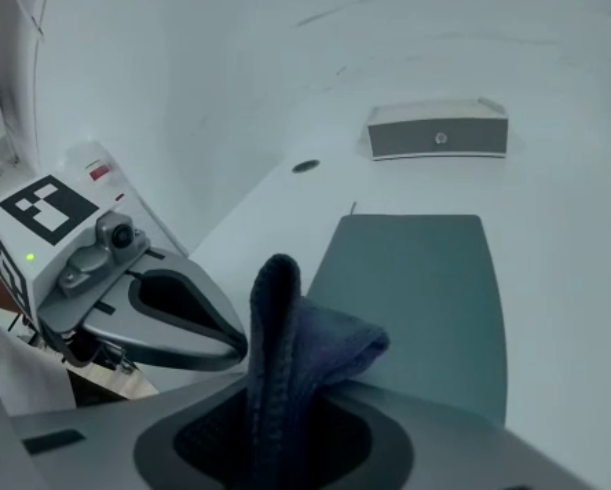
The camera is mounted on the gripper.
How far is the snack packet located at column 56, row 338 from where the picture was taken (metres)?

I can't spot any snack packet.

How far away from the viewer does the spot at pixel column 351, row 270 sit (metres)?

approximately 0.181 m

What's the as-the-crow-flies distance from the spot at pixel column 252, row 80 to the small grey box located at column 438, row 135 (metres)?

approximately 0.439 m

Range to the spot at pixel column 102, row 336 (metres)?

approximately 0.081 m

